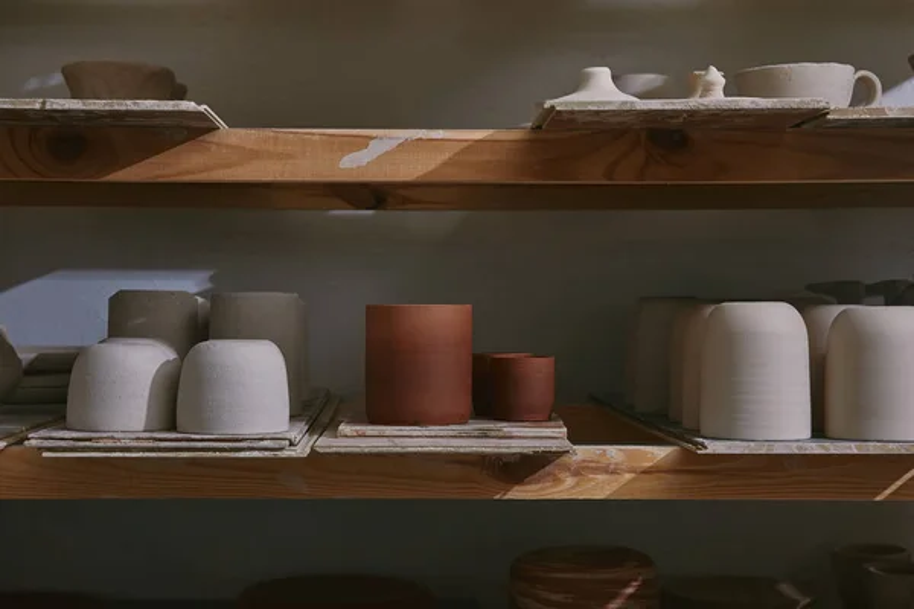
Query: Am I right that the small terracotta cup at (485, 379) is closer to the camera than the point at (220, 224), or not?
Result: yes
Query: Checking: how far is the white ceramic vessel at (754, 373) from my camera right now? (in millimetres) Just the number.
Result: 1473
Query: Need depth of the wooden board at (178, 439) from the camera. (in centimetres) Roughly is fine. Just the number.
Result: 143
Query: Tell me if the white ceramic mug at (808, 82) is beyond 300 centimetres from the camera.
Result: no
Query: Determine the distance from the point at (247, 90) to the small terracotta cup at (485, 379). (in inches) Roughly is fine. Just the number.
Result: 20
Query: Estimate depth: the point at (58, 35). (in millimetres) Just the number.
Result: 1891
